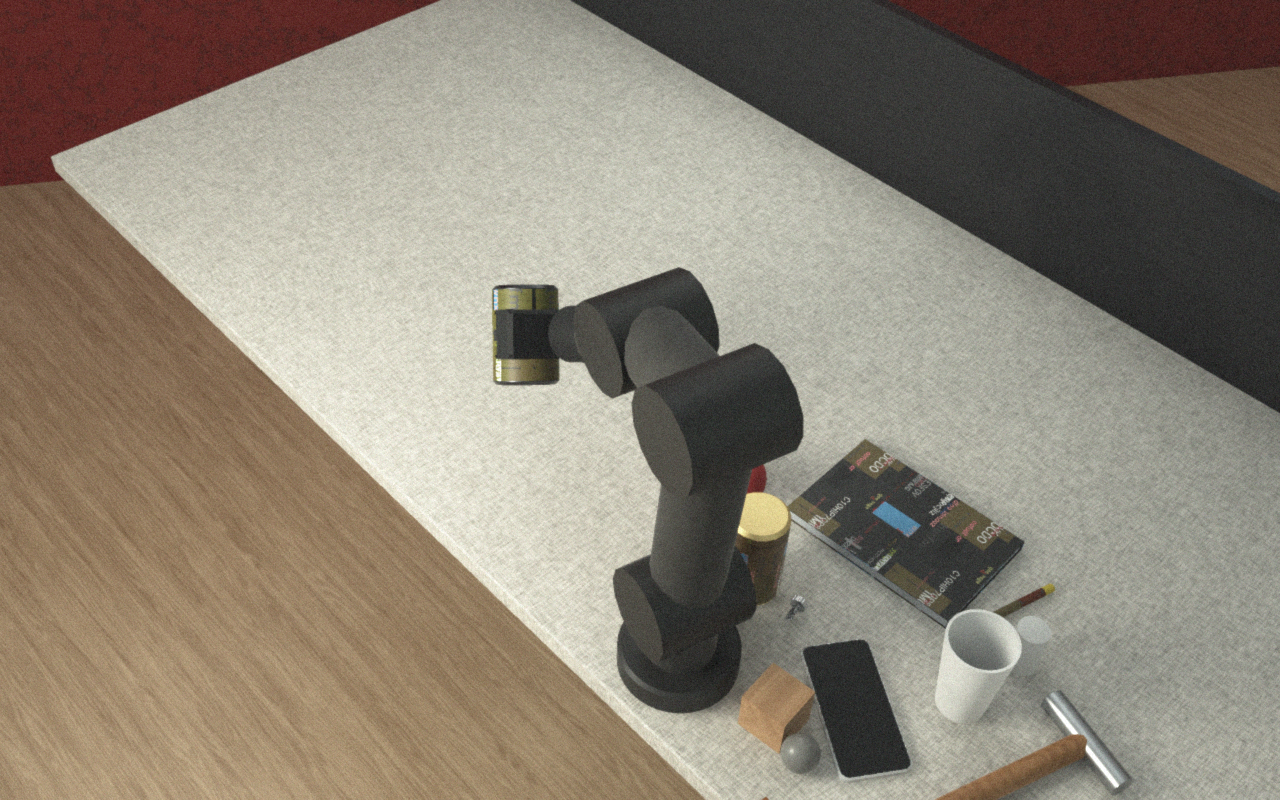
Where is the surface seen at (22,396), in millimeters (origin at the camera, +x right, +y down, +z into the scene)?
(-1359, -8, 2889)

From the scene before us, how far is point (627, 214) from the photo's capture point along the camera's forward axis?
1929mm

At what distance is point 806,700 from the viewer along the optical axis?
51.27 inches

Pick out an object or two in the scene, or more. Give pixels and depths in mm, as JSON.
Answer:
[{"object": "hammer", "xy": [1052, 758], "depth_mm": 1296}, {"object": "cup", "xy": [980, 650], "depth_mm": 1344}]

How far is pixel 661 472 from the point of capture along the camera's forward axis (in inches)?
43.27

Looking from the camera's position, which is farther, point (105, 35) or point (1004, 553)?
point (105, 35)

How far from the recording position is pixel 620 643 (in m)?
1.364

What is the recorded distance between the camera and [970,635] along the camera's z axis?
1334 mm

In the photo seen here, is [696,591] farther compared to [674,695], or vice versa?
[674,695]

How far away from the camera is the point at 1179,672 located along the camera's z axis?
55.11 inches

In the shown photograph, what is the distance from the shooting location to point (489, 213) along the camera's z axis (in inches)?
75.64

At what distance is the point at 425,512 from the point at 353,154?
0.731 m

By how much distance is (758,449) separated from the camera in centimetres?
106.7

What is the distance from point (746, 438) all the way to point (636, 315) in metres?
0.226

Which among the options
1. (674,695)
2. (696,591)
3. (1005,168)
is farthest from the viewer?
(1005,168)

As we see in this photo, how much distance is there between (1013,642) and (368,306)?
94.8 cm

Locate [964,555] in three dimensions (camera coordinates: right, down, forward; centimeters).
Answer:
(36.7, 17.6, 148.3)

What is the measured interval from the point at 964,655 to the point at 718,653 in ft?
0.832
